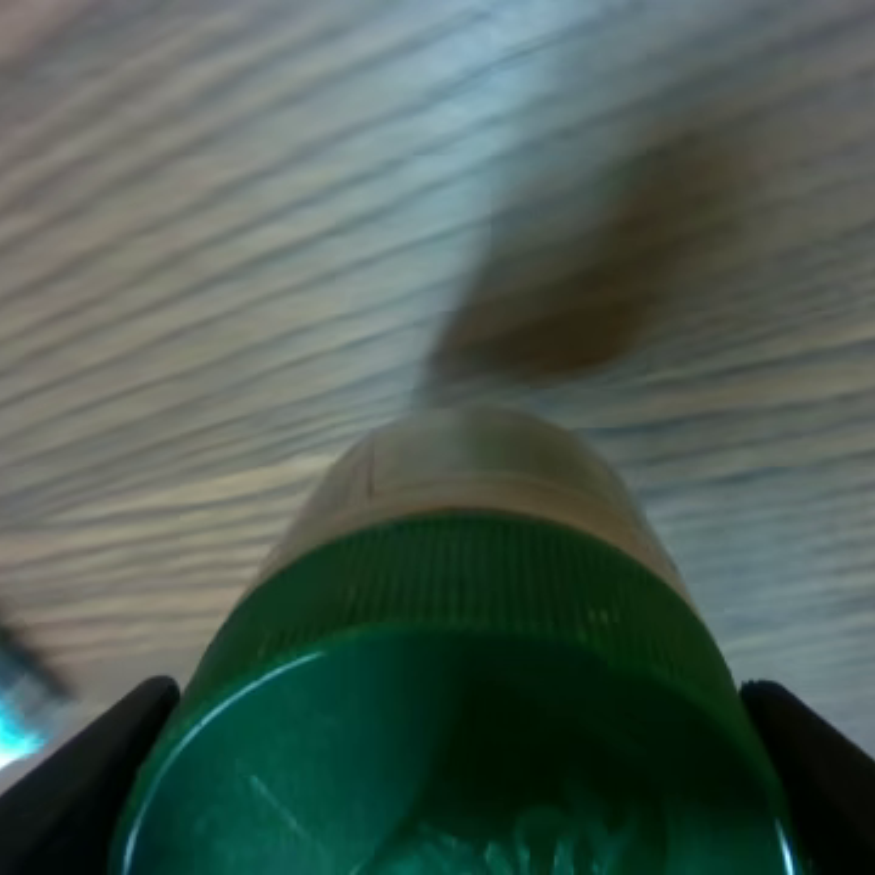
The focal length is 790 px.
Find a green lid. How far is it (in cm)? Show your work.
Location: (460, 713)
Opposite edges: (185, 692), (732, 692)
Apparent size = 732 - 185 = 547 px
True size ≈ 5.4 cm
Distance from the camera = focal length · true size / apparent size = 790 · 5.4 / 547 = 7.8 cm
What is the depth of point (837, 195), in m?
0.167
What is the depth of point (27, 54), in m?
0.179
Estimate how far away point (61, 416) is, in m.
0.217
